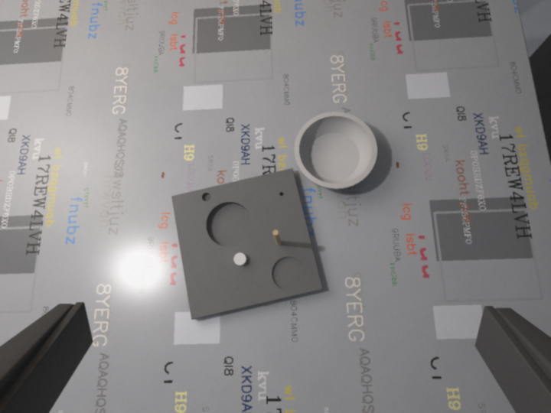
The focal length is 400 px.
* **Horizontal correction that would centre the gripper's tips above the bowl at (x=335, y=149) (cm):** 16.8 centimeters
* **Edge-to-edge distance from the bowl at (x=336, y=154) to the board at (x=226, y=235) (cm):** 0.9 centimeters
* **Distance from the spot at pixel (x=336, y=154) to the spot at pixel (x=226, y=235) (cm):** 14.4 centimeters
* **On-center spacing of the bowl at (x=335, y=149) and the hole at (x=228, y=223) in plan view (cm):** 13.2 centimeters
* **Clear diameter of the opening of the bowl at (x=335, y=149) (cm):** 7.4 centimeters
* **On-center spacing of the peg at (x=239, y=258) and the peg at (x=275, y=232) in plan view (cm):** 4.2 centimeters
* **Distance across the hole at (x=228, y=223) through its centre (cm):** 4.7 centimeters
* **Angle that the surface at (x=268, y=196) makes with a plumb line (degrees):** 90 deg
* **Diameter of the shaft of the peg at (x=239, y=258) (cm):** 1.2 centimeters
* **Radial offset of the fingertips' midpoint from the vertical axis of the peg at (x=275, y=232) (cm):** 7.2 centimeters
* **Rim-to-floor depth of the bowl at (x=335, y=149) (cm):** 2.0 centimeters
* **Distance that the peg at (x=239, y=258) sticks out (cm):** 0.6 centimeters
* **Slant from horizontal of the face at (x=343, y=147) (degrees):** 0 deg
